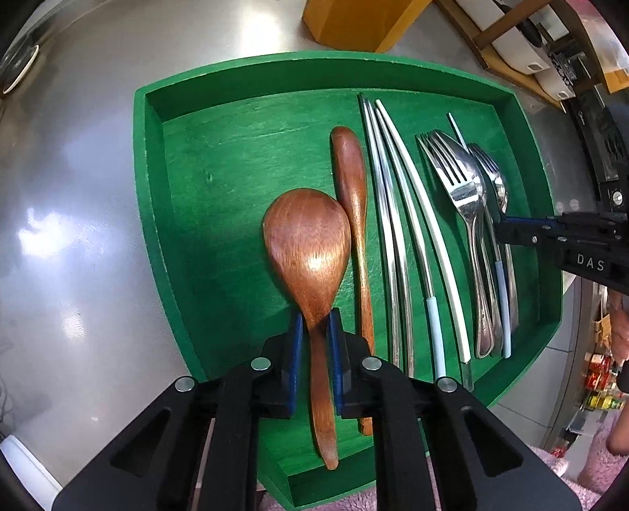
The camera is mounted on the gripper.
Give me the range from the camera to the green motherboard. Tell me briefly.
This photo doesn't show any green motherboard.

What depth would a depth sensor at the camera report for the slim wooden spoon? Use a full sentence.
From the look of it, the slim wooden spoon is 5.1 inches from the camera.

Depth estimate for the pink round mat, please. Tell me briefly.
I can't see the pink round mat here.

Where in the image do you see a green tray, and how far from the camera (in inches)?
(144, 165), 3.2 inches

